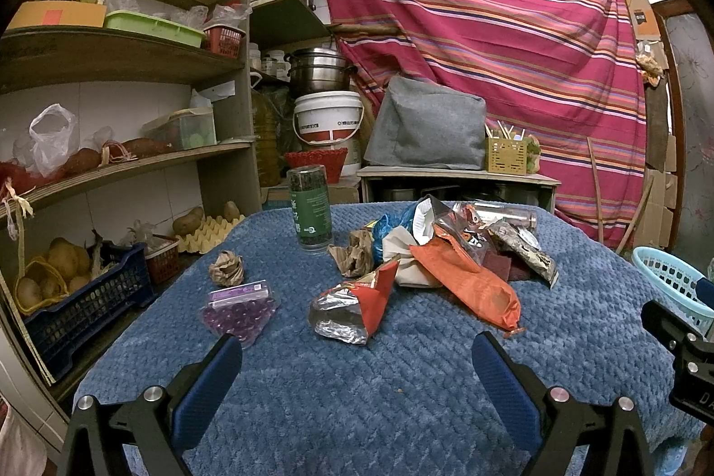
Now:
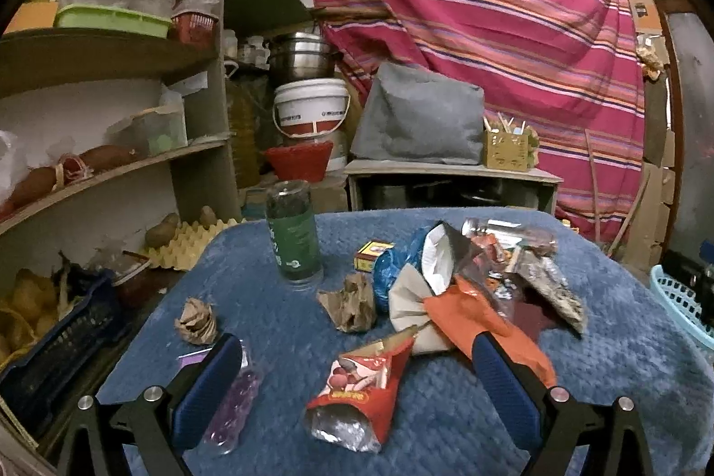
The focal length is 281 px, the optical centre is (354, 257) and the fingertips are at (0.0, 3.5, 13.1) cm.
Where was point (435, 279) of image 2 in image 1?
[423, 239]
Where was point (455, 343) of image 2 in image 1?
[436, 277]
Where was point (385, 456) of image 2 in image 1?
[372, 351]
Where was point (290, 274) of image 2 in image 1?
[307, 239]
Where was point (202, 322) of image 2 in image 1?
[232, 266]
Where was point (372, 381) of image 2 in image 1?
[362, 285]
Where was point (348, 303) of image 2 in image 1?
[352, 253]
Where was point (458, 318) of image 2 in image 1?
[439, 261]
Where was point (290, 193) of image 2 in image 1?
[309, 171]
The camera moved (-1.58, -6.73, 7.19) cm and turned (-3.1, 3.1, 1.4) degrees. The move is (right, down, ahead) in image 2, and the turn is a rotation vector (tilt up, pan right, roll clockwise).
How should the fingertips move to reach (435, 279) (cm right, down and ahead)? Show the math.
Match in image 1: (423, 239)
Lens distortion: small
With the camera's turn undone = (423, 239) rotated by (3.1, -3.1, -1.4) degrees = (407, 222)
Parallax in y = 222 - 279 = -57 px
Pixels from centre = 222 - 257 = -35 px
Depth = (focal length * move down - pixels from centre * move ahead) / parallax = (281 * (-6.73) - (-35) * 7.19) / (-57) = (-1891.13 - (-251.65)) / (-57) = -1639.48 / (-57) = 28.8 cm
Right of the camera: about 8.6 cm
Down from the camera: about 2.3 cm
Offset = (right, down, depth) - fingertips = (8.6, 2.3, 28.8) - (0.0, 3.5, 13.1) = (8.6, -1.2, 15.7) cm
Would the fingertips close on that exact spot? no
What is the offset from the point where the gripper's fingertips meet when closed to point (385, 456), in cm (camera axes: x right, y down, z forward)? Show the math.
Match in image 1: (372, 351)
Lens distortion: too large to triangulate
Estimated depth: about 15.0 cm
Right of the camera: about 2.0 cm
Down from the camera: about 13.1 cm
Offset = (right, down, depth) - fingertips = (2.0, 13.1, 15.0) - (0.0, 3.5, 13.1) = (2.0, 9.6, 1.9) cm
Would the fingertips close on that exact spot? no
